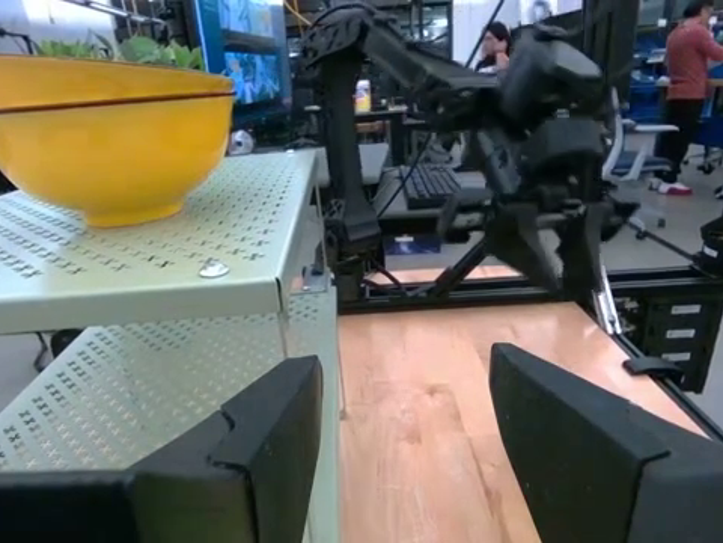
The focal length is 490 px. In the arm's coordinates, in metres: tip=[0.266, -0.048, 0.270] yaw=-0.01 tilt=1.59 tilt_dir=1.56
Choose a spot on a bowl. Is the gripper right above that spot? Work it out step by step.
Bowl: at (109, 157)
Going straight down, the gripper lands at: (401, 361)
Gap right in the image ≈ -0.111 m
Gap up in the image ≈ 0.109 m
Image right, in the arm's axes = (cos(yaw), sin(yaw)) = (cos(-0.01), sin(-0.01)) = (1.000, -0.010)
Image up, in the arm's axes = (-sin(yaw), cos(yaw)) = (0.010, 1.000)
Move = gap right × image right + gap up × image up = -0.111 × (1.000, -0.010) + 0.109 × (0.010, 1.000) = (-0.110, 0.110) m
Target = tip + move = (0.266, -0.048) + (-0.110, 0.110) = (0.156, 0.062) m
Length of the move = √((-0.110)² + 0.110²) = 0.156 m
Lined up (within 0.02 m)? 0.156 ≥ 0.02, so no
